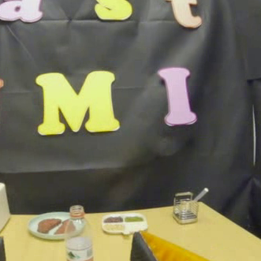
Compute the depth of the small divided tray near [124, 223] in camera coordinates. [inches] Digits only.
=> 33.0
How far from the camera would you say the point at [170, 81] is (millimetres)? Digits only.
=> 1213
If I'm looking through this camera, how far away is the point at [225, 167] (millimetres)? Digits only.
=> 1258
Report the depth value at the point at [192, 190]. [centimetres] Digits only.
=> 120.7
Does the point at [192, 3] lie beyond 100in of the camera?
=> No.
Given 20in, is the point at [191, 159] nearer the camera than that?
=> No.
